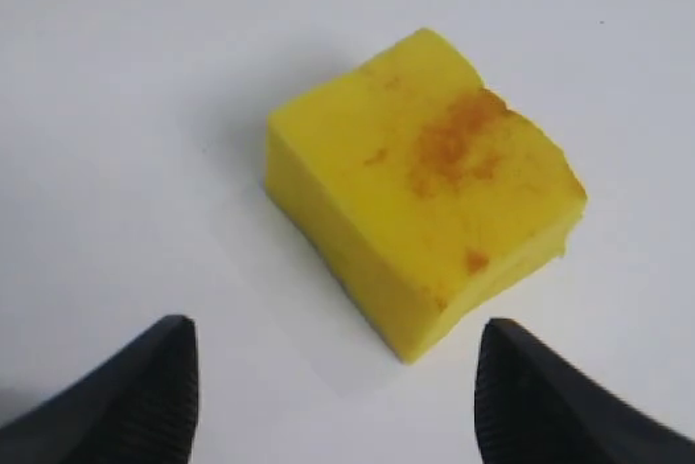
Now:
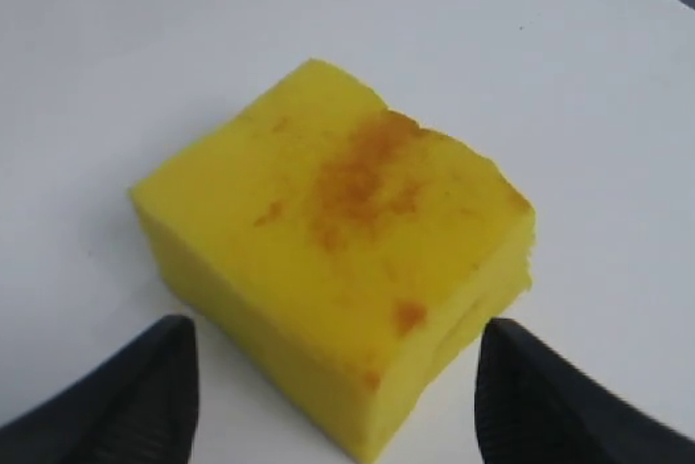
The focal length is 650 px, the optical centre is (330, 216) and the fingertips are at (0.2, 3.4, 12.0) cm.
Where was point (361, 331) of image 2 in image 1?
[437, 265]
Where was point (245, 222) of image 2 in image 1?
[356, 161]
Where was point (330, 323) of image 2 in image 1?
[414, 254]
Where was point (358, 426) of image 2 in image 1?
[413, 334]
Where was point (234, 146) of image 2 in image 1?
[353, 94]
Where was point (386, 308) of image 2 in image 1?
[458, 252]
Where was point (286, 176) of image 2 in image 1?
[393, 129]
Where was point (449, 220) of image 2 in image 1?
[518, 192]
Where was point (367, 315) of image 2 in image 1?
[443, 254]
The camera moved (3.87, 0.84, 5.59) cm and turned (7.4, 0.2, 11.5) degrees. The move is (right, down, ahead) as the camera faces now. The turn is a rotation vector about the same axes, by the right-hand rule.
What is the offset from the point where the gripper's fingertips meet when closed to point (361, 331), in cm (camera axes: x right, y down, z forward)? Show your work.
Same point in image 1: (437, 265)
Lens distortion: small
Corrected for the turn = (437, 265) rotated by (-7.4, -0.2, -11.5) degrees = (453, 327)
Shift in x = 453 - 361 = 92 px
Pixels from centre = 453 - 330 = 123 px
Depth = (focal length * move right - pixels from centre * move ahead) / shift = (650 * 3.87 - 123 * 5.59) / 92 = (2515.5 - 687.57) / 92 = 1827.93 / 92 = 19.9 cm
Right of the camera = (x - centre x) * depth / focal length = (361 - 330) * 19.9 / 650 = 0.9 cm
Down from the camera = (y - centre y) * depth / focal length = (331 - 216) * 19.9 / 650 = 3.5 cm
From the fingertips = (right, down, depth) - fingertips = (0.9, 3.5, 19.9) - (0.2, 3.4, 12.0) = (0.7, 0.1, 7.9) cm
Would closing now pinch that exact spot? no
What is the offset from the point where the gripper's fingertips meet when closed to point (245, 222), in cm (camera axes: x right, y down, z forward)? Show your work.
Same point in image 1: (356, 161)
Lens distortion: small
Corrected for the turn = (356, 161) rotated by (-7.4, -0.2, -11.5) degrees = (351, 241)
Shift in x = 351 - 245 = 106 px
Pixels from centre = 351 - 330 = 21 px
Depth = (focal length * move right - pixels from centre * move ahead) / shift = (650 * 3.87 - 21 * 5.59) / 106 = (2515.5 - 117.39) / 106 = 2398.11 / 106 = 22.6 cm
Right of the camera = (x - centre x) * depth / focal length = (245 - 330) * 22.6 / 650 = -3.0 cm
Down from the camera = (y - centre y) * depth / focal length = (222 - 216) * 22.6 / 650 = 0.2 cm
From the fingertips = (right, down, depth) - fingertips = (-3.0, 0.2, 22.6) - (0.2, 3.4, 12.0) = (-3.2, -3.2, 10.6) cm
Would closing now pinch that exact spot? no
